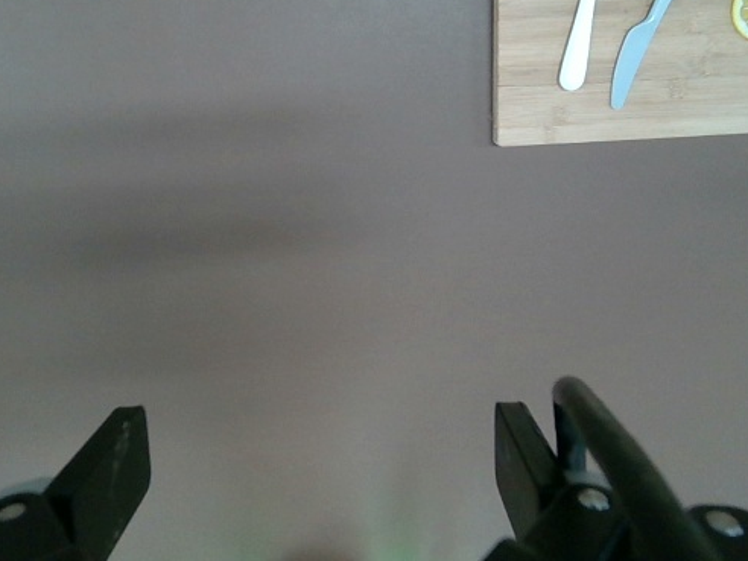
Q: What's the left-right and up-down distance between where the gripper is pointing and the wooden cutting board seen at column 523, row 90 (centimeters)?
A: right by 16.2, up by 11.4
Q: Along the approach direction, how far must the gripper still advance to reach the wooden cutting board seen at column 523, row 90 (centimeters)? Just the number.
A: 37.8
